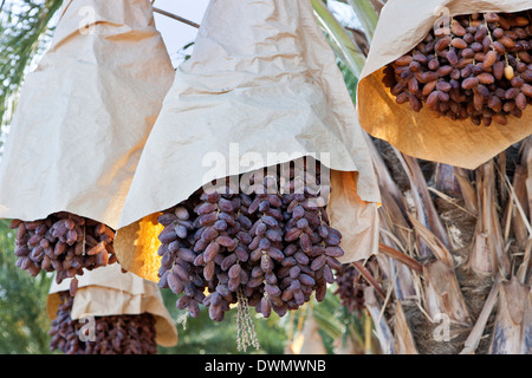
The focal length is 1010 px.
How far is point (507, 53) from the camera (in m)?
2.214
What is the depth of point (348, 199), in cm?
225.5
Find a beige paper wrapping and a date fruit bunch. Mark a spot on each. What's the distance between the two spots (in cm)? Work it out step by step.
Beige paper wrapping: at (116, 299), depth ≈ 326.2 cm
Date fruit bunch: at (248, 246), depth ≈ 204.1 cm
Offset across the image ≈ 50.9 cm
Depth offset = 326.2 − 204.1 = 122.1 cm
Total distance = √(offset across the image² + depth offset²) = √(50.9² + 122.1²) = 132.3 cm
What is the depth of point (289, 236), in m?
2.044
